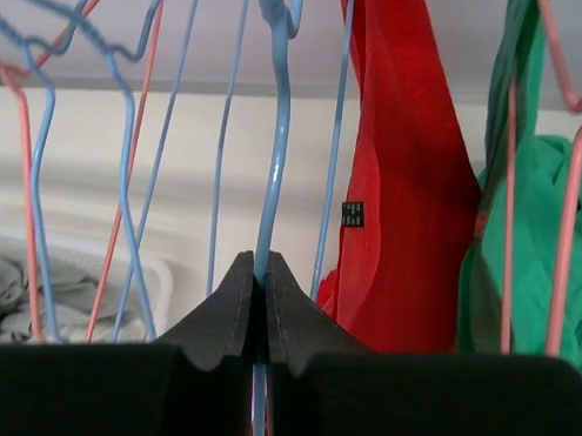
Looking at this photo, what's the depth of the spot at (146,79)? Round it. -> Maybe 69 cm.
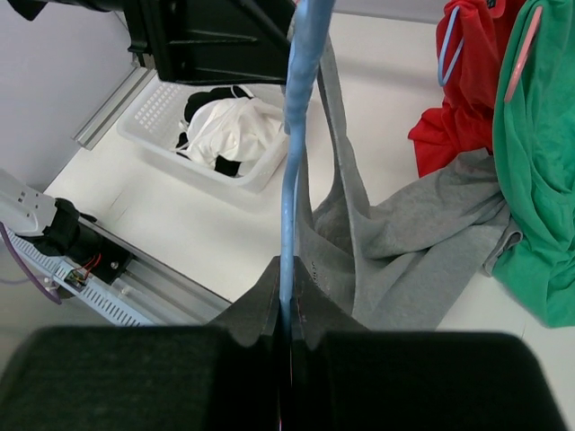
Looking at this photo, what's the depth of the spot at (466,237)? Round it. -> Maybe 49 cm.
